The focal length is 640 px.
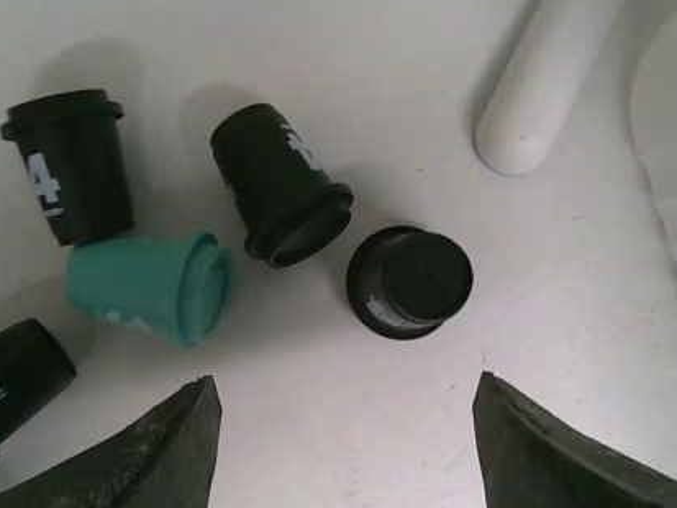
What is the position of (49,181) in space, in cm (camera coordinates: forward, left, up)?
(18.4, 8.4, 2.1)

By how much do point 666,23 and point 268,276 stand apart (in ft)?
0.471

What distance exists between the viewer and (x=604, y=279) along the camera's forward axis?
21.7cm

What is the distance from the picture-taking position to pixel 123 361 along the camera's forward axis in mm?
207

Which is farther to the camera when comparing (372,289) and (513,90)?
(513,90)

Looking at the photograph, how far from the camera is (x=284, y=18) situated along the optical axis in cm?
21.7

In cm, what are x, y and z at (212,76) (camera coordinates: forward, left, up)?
(21.5, 4.2, 5.8)

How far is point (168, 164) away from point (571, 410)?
0.157 metres

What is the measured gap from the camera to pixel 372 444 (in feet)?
0.690

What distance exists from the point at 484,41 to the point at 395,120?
4.0 cm

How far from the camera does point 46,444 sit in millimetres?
204

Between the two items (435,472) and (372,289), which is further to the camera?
(435,472)

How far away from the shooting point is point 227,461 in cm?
20.7

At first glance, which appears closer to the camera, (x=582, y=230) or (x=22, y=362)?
(x=22, y=362)

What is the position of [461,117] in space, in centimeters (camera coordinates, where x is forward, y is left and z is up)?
(21.9, -4.1, 4.5)

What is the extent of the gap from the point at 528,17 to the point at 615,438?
0.472 ft

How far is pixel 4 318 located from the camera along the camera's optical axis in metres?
0.206

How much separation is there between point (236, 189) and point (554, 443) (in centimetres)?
12.1

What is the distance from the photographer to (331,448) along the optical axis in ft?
0.687

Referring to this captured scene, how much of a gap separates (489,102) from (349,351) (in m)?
0.095

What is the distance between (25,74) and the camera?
0.212 meters
